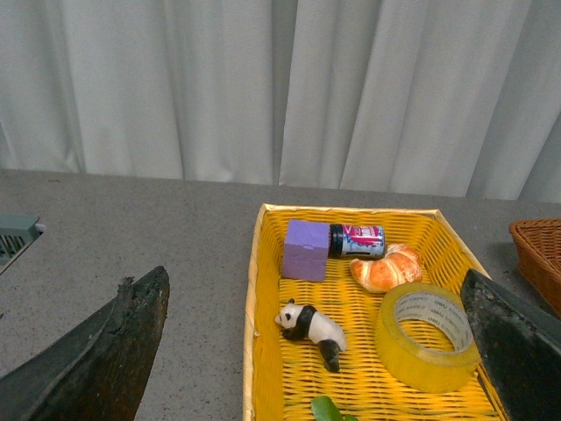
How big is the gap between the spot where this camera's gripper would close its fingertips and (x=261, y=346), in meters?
0.259

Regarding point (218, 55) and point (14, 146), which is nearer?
point (218, 55)

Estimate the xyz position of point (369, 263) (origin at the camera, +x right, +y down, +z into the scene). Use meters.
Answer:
(0.119, 0.064, 0.466)

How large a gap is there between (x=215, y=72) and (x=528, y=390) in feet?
2.074

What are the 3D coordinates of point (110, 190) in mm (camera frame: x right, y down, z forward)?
(-325, -48, 669)

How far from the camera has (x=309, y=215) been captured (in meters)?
0.535

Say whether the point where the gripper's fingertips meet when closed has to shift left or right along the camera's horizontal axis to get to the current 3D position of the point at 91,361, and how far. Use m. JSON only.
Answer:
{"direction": "left", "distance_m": 0.046}

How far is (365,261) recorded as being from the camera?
1.557ft

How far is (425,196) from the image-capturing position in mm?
721

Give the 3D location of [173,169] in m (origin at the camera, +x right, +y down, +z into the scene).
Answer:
(-0.215, -0.093, 0.710)

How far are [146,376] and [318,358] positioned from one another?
0.329 m

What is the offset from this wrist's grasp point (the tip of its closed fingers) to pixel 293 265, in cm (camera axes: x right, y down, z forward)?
(0.7, 4.8, 36.5)

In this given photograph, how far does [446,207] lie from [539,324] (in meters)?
0.679

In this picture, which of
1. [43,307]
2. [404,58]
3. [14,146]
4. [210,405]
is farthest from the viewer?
[14,146]

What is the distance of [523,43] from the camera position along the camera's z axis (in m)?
0.597

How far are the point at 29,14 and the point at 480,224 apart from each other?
34.07 inches

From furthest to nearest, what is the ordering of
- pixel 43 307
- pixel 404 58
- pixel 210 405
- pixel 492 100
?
pixel 492 100, pixel 404 58, pixel 43 307, pixel 210 405

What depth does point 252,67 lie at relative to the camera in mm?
592

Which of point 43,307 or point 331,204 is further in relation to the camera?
point 331,204

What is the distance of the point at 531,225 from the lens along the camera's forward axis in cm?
53.0

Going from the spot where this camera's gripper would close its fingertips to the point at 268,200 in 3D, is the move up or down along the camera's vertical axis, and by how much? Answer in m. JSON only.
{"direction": "up", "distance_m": 0.047}

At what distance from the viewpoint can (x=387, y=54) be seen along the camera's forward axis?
0.567 m

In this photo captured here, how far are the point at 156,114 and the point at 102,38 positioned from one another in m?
0.144

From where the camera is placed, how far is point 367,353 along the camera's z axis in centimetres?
39.7

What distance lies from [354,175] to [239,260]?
310 millimetres

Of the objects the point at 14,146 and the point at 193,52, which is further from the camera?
the point at 14,146

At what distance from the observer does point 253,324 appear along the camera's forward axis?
13.34 inches
